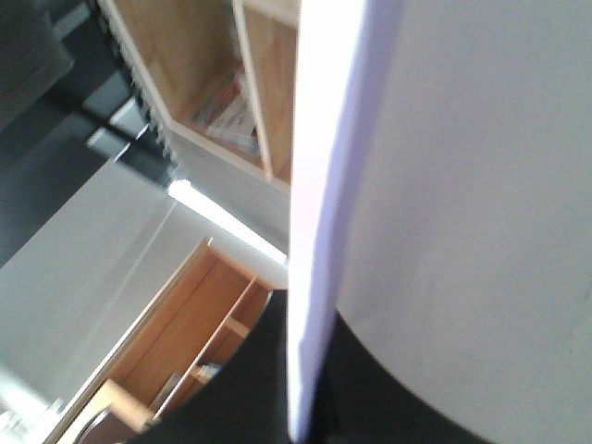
| depth reading for pixel 455,69 | 35.0 centimeters |
| depth reading for pixel 547,36 | 30.9 centimeters |
| depth reading for pixel 566,215 | 26.3 centimeters |
